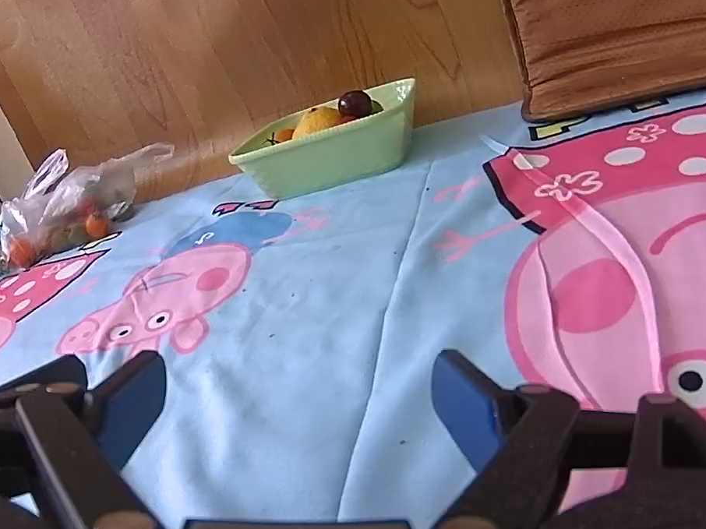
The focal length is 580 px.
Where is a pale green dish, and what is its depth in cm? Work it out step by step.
Location: (364, 146)
Edges: (246, 172), (412, 118)
Apparent size = √((412 − 246)² + (172 − 118)²) = 175 px
Physical size ≈ 15.0 cm
Distance from the camera = focal length × physical size ÷ apparent size = 580 × 15.0 ÷ 175 = 49.7 cm
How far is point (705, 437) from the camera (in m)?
0.07
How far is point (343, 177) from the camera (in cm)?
48.5
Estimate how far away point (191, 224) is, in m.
0.55
